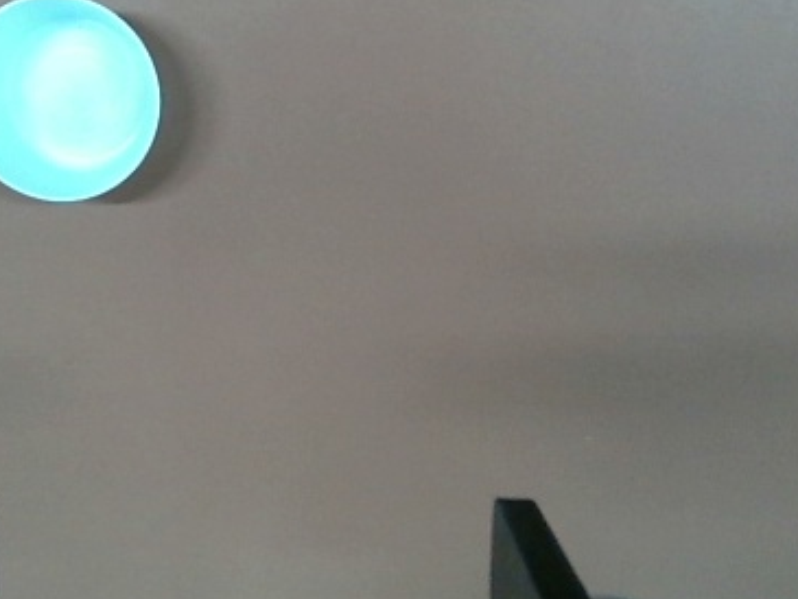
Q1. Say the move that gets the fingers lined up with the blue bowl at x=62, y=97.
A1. Left by 13.8 cm; up by 8.6 cm.

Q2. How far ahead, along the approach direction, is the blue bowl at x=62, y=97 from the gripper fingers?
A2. 37.4 cm.

